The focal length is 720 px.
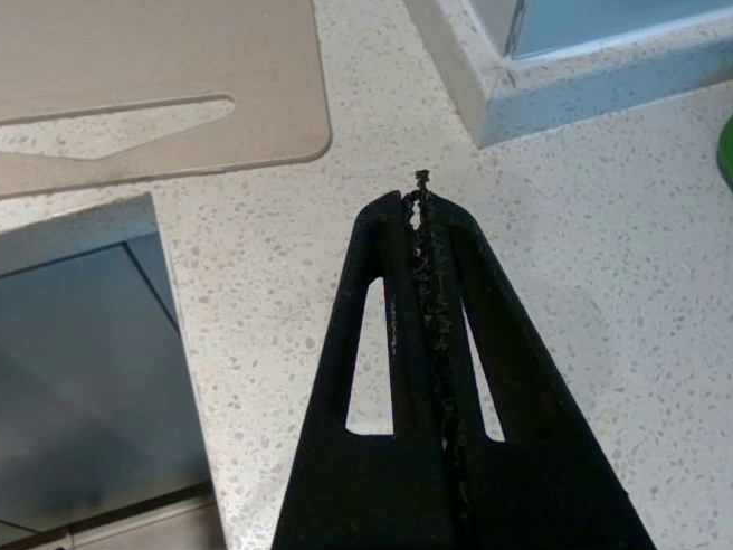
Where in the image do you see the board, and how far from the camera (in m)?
[97,5], 0.392 m

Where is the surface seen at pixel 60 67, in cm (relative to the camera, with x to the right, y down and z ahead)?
(-16.5, -11.1, 37.5)

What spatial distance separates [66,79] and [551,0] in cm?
24.8

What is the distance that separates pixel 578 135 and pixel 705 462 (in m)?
0.162

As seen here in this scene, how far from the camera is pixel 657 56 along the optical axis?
347mm

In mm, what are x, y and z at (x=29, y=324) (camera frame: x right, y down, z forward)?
(-206, 30, 432)

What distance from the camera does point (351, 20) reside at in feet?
1.275

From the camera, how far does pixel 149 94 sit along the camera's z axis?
14.40 inches

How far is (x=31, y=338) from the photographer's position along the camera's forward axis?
0.447 meters

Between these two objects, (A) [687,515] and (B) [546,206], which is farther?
(B) [546,206]

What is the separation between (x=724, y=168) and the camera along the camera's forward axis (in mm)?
348

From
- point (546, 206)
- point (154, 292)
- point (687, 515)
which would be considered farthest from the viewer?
point (154, 292)

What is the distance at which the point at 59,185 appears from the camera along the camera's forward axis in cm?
34.7

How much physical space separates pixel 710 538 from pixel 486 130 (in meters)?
0.197

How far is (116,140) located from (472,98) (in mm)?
179

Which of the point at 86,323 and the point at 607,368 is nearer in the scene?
the point at 607,368

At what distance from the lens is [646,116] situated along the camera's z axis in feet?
1.207

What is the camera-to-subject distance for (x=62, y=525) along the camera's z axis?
36.58 inches
